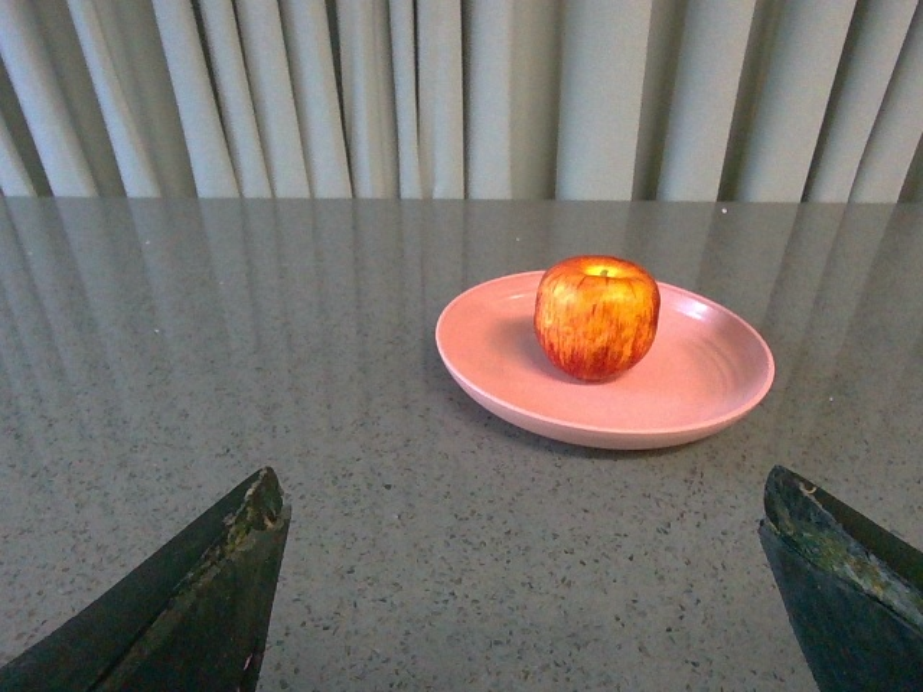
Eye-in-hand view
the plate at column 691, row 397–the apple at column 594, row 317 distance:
3.1 in
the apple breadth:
2.6 in
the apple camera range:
12.0 in
